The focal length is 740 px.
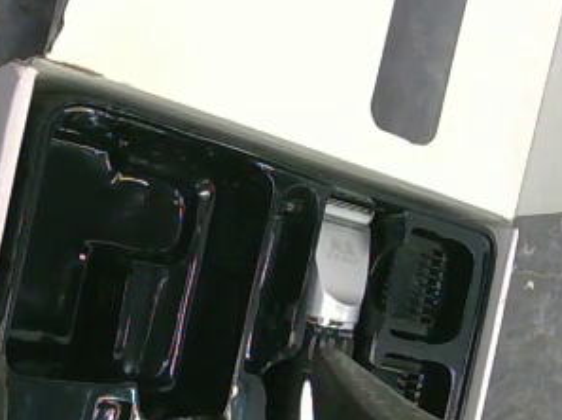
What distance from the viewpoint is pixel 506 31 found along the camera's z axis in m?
0.377

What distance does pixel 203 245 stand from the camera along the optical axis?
315 millimetres

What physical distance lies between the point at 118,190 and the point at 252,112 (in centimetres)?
6.2

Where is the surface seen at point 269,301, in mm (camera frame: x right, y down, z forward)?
(-5, 39, 319)

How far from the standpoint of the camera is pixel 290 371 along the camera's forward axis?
12.89 inches

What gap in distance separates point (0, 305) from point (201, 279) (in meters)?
0.101

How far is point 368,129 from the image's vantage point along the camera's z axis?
324 mm

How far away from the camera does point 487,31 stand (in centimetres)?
36.9

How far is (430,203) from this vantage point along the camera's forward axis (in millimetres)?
371

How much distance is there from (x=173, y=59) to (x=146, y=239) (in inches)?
3.12

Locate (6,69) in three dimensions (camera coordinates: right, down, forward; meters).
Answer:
(-0.089, -0.046, 0.235)

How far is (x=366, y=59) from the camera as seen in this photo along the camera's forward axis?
1.050ft

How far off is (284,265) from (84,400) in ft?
0.350

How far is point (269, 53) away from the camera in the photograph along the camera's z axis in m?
0.287

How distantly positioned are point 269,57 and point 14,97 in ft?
0.333

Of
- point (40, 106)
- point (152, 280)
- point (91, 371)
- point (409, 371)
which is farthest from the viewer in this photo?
point (409, 371)

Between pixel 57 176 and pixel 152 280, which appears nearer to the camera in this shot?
pixel 57 176

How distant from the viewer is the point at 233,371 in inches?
11.94

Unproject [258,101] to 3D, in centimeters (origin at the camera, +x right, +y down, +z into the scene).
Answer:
(-0.9, -4.0, 28.5)

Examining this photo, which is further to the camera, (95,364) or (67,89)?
(95,364)

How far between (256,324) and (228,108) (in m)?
0.095

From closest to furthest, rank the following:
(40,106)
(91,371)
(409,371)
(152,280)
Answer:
(40,106) < (91,371) < (152,280) < (409,371)

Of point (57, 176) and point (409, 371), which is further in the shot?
point (409, 371)
